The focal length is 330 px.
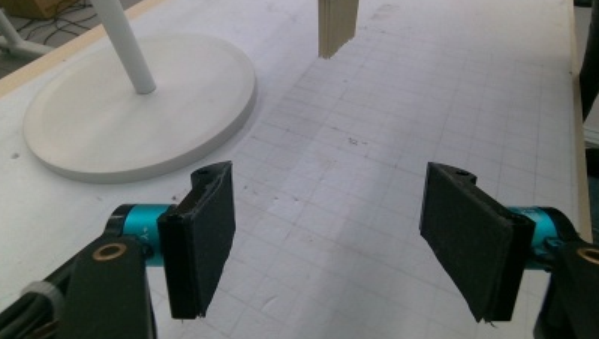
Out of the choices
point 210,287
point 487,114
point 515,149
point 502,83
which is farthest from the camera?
point 502,83

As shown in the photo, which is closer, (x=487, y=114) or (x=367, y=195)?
(x=367, y=195)

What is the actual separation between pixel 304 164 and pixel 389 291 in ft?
0.362

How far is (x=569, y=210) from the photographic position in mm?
222

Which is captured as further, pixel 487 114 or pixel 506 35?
pixel 506 35

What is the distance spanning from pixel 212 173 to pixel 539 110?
313 mm

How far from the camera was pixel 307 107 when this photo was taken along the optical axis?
0.298 metres

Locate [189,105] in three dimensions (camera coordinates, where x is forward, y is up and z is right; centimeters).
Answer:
(28.7, 5.7, -9.8)

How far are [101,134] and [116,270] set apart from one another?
0.813ft

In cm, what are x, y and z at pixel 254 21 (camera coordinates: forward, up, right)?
(40.6, 18.6, -5.7)

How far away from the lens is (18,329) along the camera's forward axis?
56 mm

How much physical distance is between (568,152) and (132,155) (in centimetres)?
34.2

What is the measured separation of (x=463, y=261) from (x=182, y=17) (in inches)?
17.70

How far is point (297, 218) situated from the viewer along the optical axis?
0.732ft

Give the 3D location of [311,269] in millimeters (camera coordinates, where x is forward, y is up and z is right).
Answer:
(200, -61, 7)

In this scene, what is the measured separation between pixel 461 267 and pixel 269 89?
0.866 ft

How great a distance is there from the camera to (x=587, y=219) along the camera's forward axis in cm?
21.8

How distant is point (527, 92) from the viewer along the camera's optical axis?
0.307 m

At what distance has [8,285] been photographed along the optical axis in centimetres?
19.6

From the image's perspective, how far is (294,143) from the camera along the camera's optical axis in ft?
0.884

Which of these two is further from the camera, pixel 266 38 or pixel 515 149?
pixel 266 38

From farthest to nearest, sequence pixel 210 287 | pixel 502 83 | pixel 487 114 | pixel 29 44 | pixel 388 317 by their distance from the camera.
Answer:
pixel 29 44
pixel 502 83
pixel 487 114
pixel 388 317
pixel 210 287

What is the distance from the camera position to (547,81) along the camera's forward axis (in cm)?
31.6
